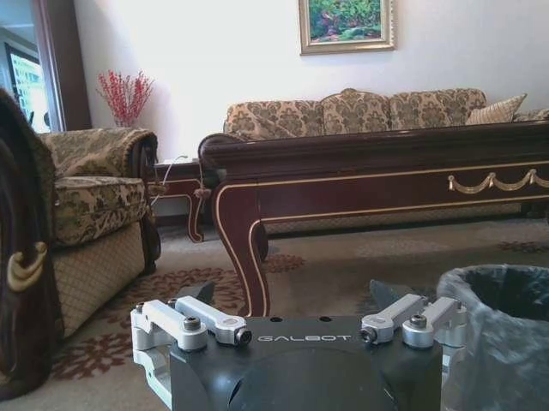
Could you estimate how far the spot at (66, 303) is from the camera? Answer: It's 863 millimetres away.
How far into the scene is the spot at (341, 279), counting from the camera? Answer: The camera is 1273 millimetres from the spot at (341, 279).
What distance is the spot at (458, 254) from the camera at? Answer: Its depth is about 1463 millimetres.
